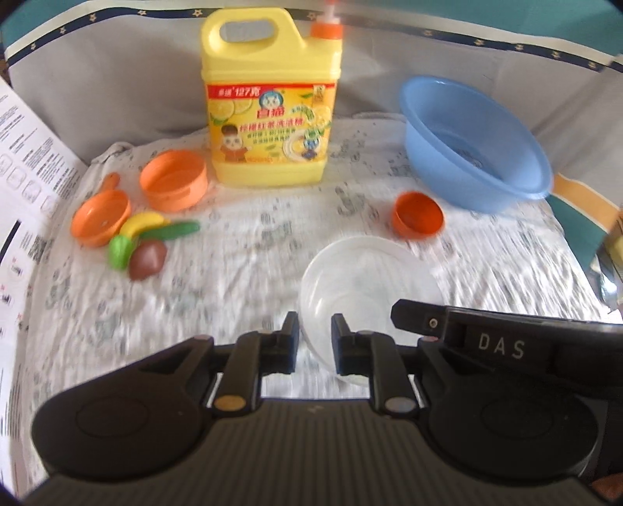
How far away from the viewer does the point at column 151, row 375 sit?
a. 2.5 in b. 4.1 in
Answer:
a.
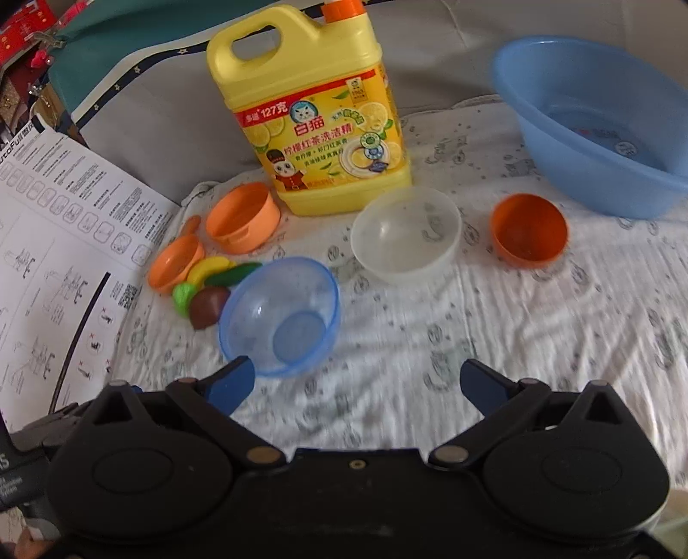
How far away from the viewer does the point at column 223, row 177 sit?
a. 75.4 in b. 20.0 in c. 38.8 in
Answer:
b.
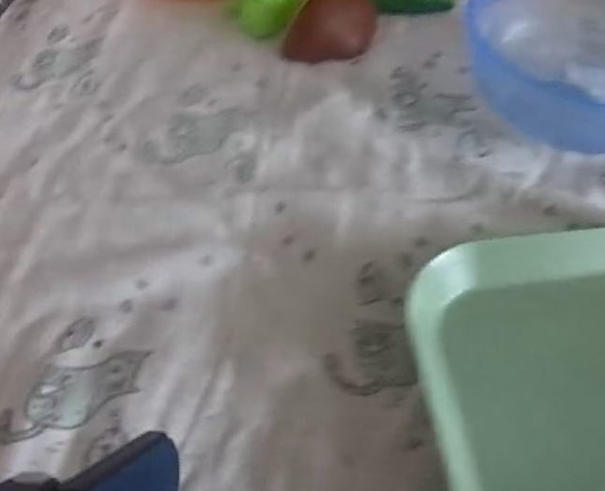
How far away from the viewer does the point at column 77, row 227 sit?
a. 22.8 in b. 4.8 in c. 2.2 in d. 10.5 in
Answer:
d.
